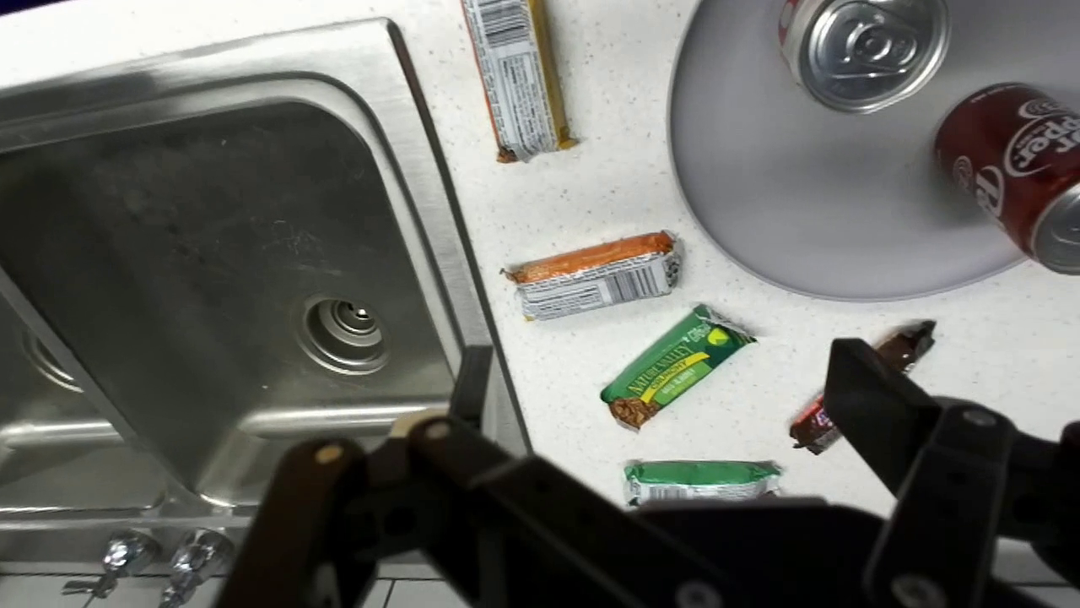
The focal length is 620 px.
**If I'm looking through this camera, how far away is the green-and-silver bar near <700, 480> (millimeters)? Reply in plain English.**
The green-and-silver bar near <700, 480> lies at roughly 533 mm from the camera.

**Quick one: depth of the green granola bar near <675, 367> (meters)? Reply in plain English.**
Relative to the camera, the green granola bar near <675, 367> sits at a depth of 0.458 m.

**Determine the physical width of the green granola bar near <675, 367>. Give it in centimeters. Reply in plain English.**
The real width of the green granola bar near <675, 367> is roughly 4.6 cm.

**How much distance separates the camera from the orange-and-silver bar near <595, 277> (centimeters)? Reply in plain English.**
Along the camera's viewing axis, the orange-and-silver bar near <595, 277> is 40.8 cm out.

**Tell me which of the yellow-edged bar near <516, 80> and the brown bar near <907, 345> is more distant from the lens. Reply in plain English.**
Checking the yellow-edged bar near <516, 80> against the brown bar near <907, 345>, the farther from the camera turns out to be the brown bar.

